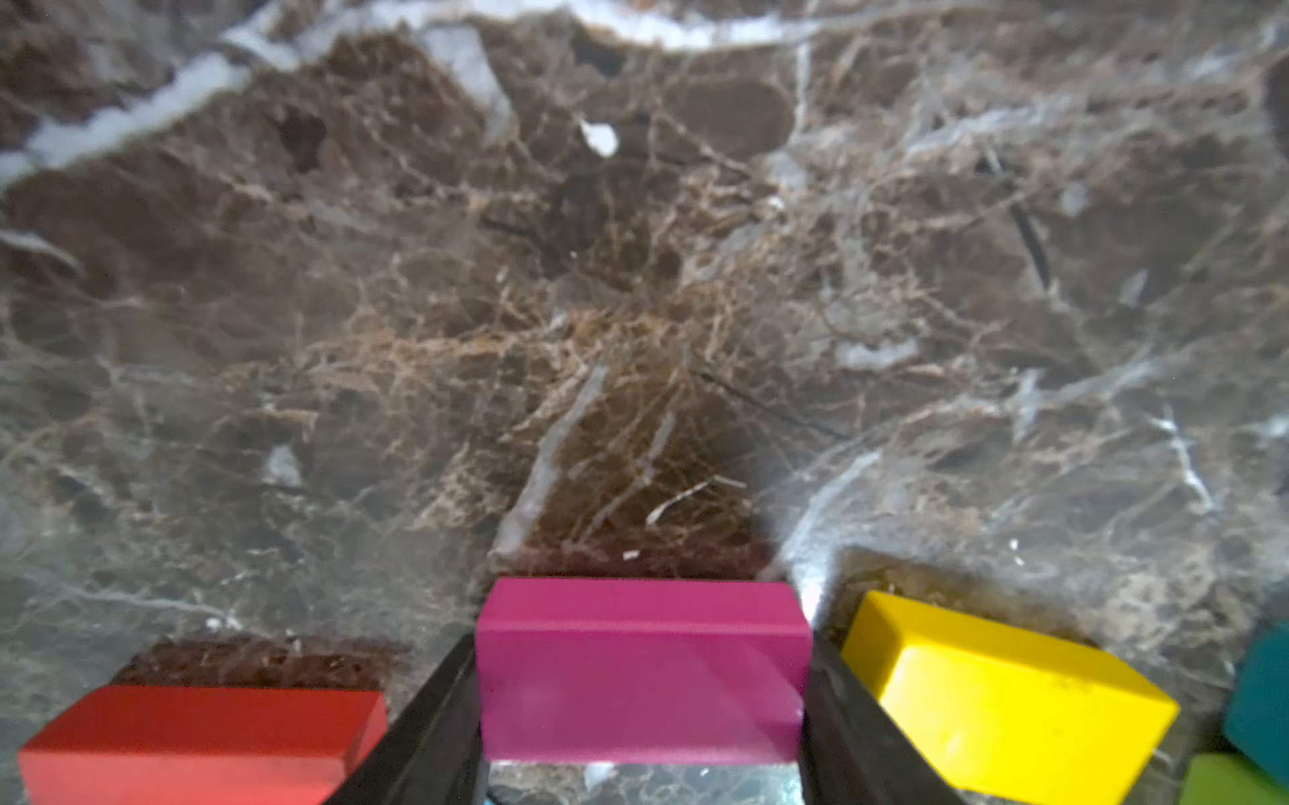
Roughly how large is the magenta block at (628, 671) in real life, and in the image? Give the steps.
Actual size ≈ 5.9 cm
Edges: (479, 670), (806, 673)
Size in the image = √((806 − 479)² + (673 − 670)²) = 327 px
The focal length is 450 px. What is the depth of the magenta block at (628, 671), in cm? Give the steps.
Depth = focal length × actual size ÷ size in the image = 450 × 5.9 ÷ 327 = 8.1 cm
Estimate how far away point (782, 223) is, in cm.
8.0
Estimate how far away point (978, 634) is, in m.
0.089
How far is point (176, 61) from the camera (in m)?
0.072
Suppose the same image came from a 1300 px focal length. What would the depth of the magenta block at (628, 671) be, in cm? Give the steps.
Depth = focal length × actual size ÷ size in the image = 1300 × 5.9 ÷ 327 = 23.5 cm
